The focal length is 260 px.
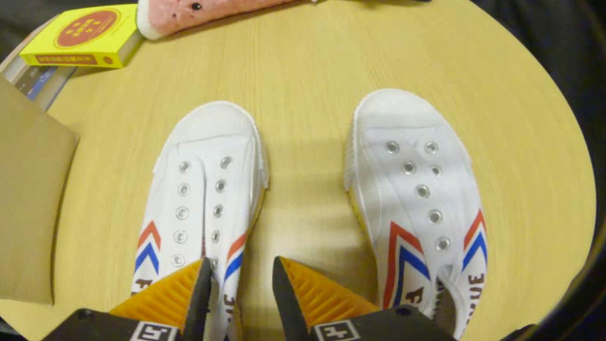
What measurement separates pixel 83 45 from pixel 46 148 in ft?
0.745

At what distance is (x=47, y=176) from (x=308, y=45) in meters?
0.344

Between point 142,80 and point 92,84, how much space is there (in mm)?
125

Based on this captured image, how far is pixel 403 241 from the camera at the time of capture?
131 mm

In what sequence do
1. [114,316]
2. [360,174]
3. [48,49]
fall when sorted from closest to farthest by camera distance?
[114,316]
[360,174]
[48,49]

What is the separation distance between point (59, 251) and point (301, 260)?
247 millimetres

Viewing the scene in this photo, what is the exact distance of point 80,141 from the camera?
0.229m

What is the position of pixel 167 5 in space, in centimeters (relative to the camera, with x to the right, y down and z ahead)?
(-17.2, -26.0, 24.3)

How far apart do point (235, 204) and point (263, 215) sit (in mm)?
35

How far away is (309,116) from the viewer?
21.3 centimetres

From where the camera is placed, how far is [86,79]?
294 millimetres

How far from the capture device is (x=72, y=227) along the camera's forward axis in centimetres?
17.6

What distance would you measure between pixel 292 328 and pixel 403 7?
44.5 centimetres

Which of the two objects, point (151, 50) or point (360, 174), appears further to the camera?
point (151, 50)

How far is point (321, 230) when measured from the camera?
17.1 centimetres

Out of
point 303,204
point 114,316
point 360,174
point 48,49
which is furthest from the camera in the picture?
point 48,49

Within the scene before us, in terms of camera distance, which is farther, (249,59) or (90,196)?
(249,59)

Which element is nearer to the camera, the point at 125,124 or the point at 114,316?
the point at 114,316

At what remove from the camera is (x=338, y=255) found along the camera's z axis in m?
0.163

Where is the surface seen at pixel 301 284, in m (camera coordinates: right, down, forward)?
(0.002, 0.067, 0.120)

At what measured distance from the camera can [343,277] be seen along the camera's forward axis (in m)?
0.157

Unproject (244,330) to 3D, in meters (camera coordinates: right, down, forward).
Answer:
(-0.032, 0.130, 0.142)

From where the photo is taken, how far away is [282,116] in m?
0.216
